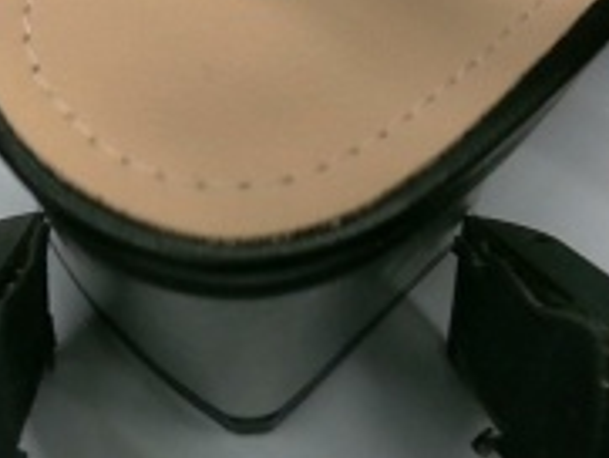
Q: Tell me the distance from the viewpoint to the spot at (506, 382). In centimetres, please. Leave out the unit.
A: 8.2
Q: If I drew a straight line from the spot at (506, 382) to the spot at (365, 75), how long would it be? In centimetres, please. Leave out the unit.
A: 3.6
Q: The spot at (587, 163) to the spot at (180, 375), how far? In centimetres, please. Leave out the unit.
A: 7.8
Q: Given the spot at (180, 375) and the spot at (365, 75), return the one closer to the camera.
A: spot at (365, 75)
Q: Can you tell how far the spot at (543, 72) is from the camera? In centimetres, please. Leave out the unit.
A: 8.3
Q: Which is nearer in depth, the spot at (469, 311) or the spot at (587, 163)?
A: spot at (469, 311)
